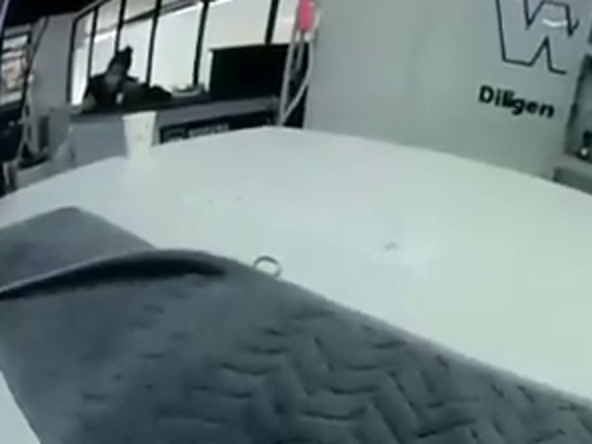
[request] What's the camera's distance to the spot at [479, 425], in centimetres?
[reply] Roughly 15.8 cm.
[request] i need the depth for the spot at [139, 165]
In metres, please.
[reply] Roughly 0.762 m.
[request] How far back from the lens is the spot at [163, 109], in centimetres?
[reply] Depth: 240.4 cm.
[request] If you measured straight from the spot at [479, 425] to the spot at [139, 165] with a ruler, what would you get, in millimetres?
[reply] Just about 743 mm.
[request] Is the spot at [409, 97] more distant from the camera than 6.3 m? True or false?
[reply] false
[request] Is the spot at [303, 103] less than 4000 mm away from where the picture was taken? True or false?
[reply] true
